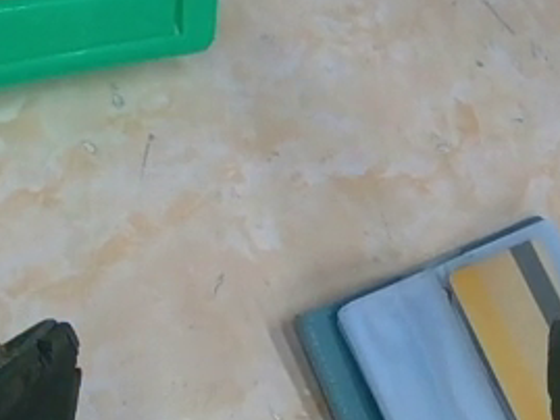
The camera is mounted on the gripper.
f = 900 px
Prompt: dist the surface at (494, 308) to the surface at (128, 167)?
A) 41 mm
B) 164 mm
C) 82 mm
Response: B

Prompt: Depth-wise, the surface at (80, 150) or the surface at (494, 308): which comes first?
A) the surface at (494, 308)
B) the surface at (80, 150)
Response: B

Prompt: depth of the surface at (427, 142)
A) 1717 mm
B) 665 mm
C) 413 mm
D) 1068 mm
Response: C

